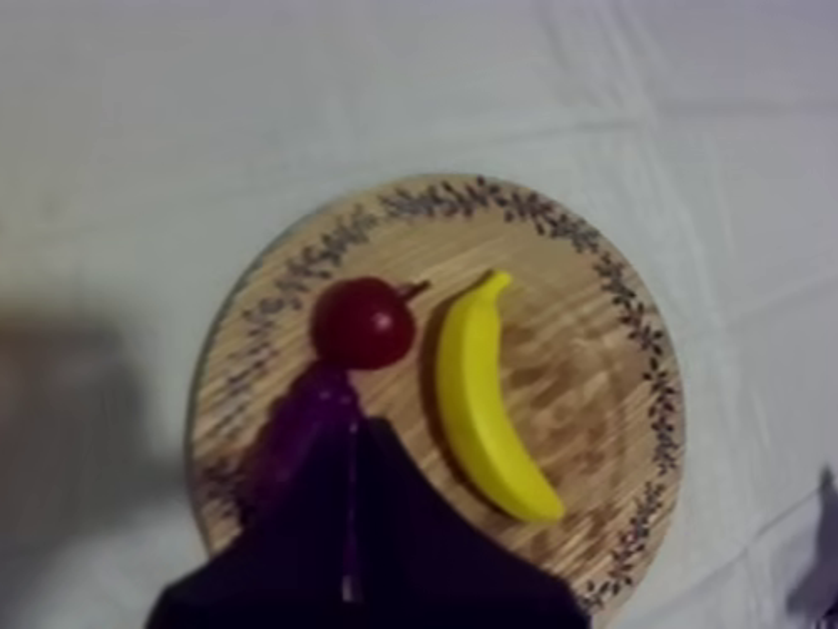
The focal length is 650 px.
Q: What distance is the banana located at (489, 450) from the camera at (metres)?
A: 0.35
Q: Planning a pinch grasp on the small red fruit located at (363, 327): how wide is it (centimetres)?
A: 6
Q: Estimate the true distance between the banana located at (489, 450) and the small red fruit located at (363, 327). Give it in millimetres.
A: 99
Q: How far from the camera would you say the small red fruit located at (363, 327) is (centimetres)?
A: 34
